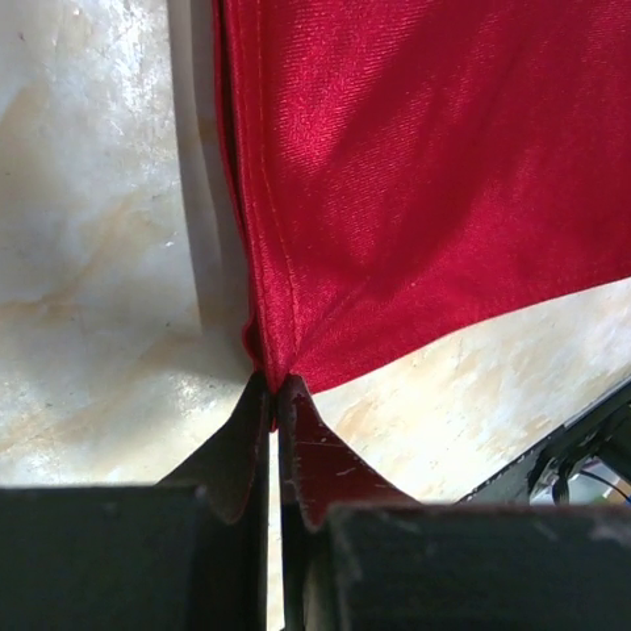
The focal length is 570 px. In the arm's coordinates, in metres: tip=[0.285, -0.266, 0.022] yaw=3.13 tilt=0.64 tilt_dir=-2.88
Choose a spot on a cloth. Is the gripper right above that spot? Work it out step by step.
Cloth: at (502, 151)
Spot straight below the gripper: (261, 372)
Error right in the picture ≈ 0.077 m
Error up in the picture ≈ 0.045 m
Picture right, in the arm's axes = (cos(yaw), sin(yaw)) = (cos(3.13), sin(3.13)) = (-1.000, 0.012)
Picture up, in the arm's axes = (-sin(yaw), cos(yaw)) = (-0.012, -1.000)
Move = error right · picture right + error up · picture up = 0.077 · (-1.000, 0.012) + 0.045 · (-0.012, -1.000) = (-0.078, -0.044) m
Target = tip + move = (0.285, -0.266) + (-0.078, -0.044) = (0.207, -0.310) m
Length of the move = √((-0.078)² + (-0.044)²) = 0.090 m
Lined up (within 0.02 m)? 0.090 ≥ 0.02, so no
